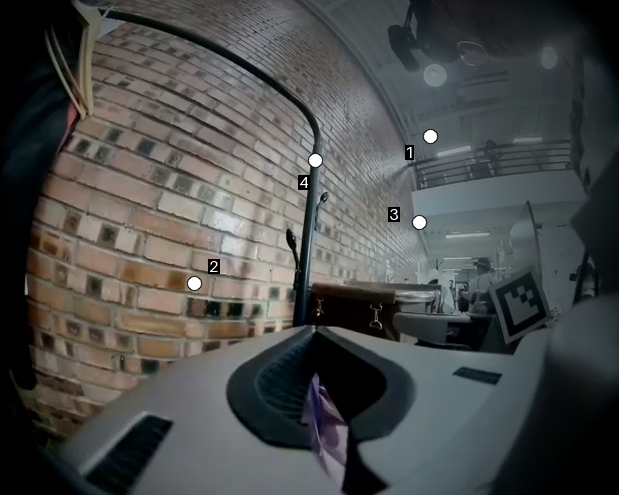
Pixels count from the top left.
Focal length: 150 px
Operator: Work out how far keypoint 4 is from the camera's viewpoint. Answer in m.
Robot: around 0.37m
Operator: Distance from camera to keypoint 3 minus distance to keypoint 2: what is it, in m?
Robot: around 2.69m
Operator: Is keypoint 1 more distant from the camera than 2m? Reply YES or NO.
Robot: YES
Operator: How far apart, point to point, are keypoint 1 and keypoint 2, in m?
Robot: around 6.39m
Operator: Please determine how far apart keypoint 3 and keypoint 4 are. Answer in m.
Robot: around 3.65m
